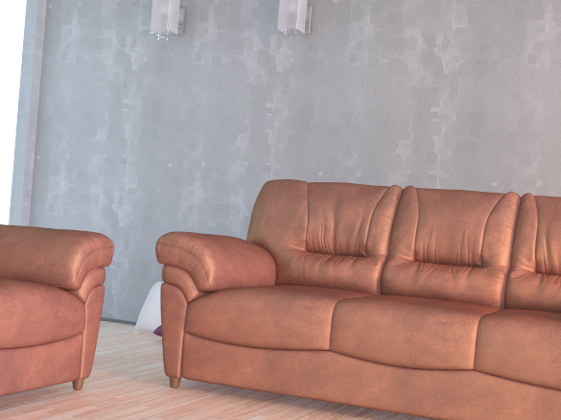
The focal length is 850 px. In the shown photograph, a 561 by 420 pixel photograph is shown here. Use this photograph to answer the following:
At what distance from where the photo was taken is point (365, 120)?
5092mm

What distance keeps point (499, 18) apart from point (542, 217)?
5.16 ft

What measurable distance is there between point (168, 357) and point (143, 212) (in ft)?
7.38

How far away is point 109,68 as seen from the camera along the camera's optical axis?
583 centimetres

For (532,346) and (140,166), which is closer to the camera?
(532,346)

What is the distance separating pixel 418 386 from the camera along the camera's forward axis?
3.11 metres

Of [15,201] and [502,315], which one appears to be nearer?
[502,315]

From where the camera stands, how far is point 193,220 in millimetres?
5510

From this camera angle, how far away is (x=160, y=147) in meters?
5.63

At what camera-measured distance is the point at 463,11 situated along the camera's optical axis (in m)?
4.90

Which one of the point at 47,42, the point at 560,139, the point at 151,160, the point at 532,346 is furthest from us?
the point at 47,42

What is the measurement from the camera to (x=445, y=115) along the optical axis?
4902 millimetres

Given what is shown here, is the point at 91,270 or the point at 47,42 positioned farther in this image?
the point at 47,42

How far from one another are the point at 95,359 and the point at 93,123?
2.19 meters

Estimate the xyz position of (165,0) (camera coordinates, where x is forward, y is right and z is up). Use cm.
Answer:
(548, -72, 132)

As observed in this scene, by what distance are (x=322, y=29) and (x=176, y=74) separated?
3.38 feet

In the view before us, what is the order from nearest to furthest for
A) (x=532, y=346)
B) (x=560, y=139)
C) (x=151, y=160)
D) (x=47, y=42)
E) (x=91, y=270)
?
(x=532, y=346) → (x=91, y=270) → (x=560, y=139) → (x=151, y=160) → (x=47, y=42)

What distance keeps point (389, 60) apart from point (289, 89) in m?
0.66

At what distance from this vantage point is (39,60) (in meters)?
6.03

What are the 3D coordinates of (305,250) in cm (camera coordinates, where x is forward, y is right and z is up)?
(411, 12, -20)

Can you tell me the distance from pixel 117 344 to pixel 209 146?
148 cm

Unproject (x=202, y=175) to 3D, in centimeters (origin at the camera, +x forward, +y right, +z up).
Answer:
(550, -50, 22)

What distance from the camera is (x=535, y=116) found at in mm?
4702
